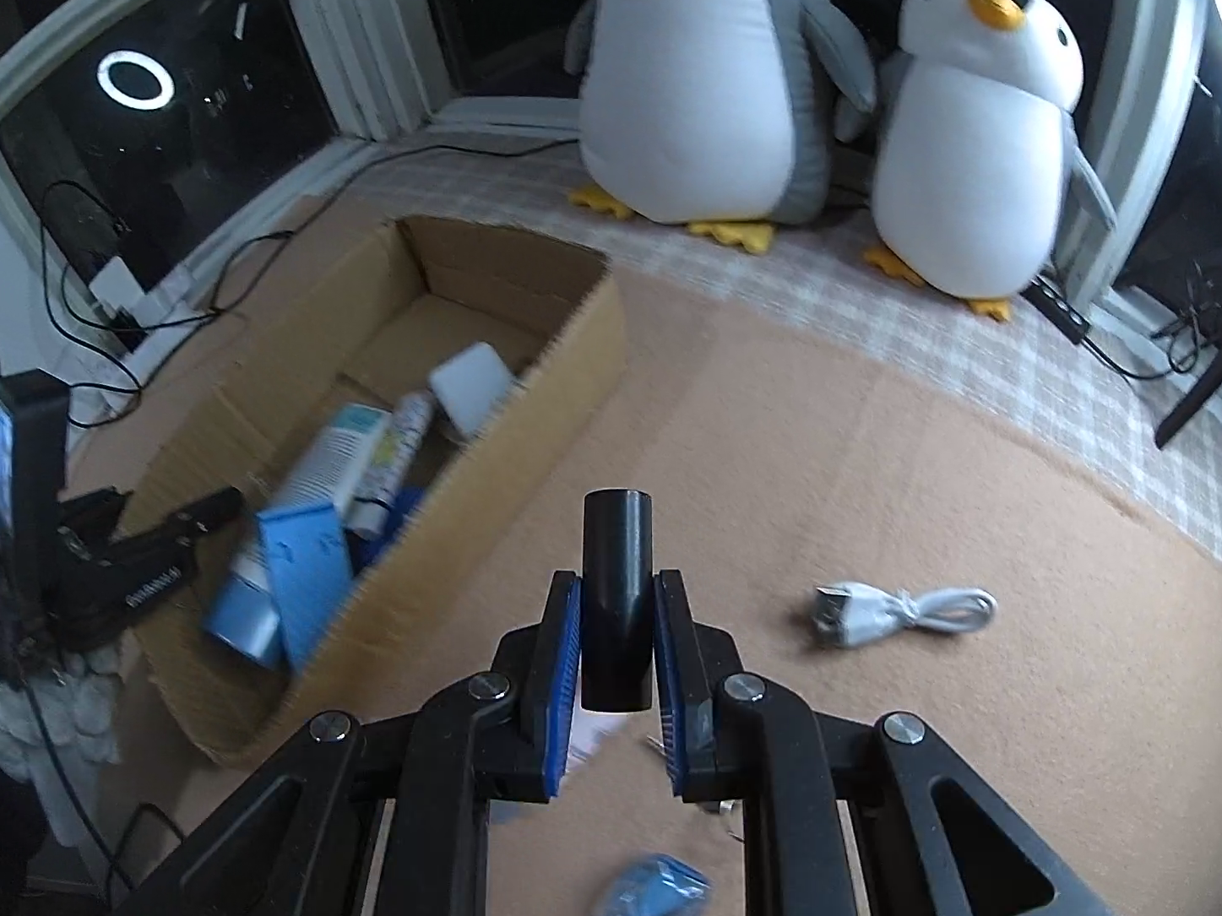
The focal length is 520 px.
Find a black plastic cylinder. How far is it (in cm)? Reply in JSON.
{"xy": [615, 572], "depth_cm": 10.9}
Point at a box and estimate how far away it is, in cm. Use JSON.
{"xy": [427, 286], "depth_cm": 31.2}
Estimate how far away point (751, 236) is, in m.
0.305
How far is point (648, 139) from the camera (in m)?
0.270
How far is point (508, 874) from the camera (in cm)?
14.7
